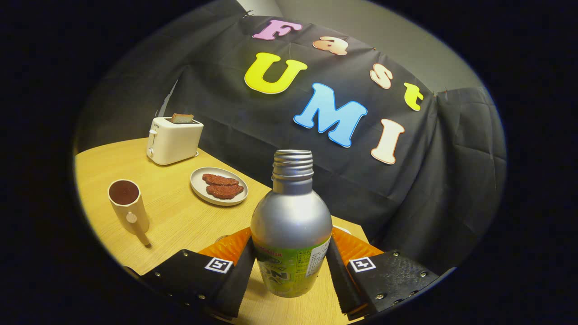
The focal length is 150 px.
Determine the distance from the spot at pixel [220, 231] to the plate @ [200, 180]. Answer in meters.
around 0.205 meters
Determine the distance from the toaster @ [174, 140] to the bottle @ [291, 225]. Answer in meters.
around 0.477 meters
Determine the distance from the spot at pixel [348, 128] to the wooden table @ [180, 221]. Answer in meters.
around 0.749 meters
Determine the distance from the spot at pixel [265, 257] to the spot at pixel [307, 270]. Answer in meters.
around 0.038 meters
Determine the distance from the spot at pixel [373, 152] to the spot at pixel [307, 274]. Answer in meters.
around 0.728 meters
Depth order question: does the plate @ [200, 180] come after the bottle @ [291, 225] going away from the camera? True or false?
true
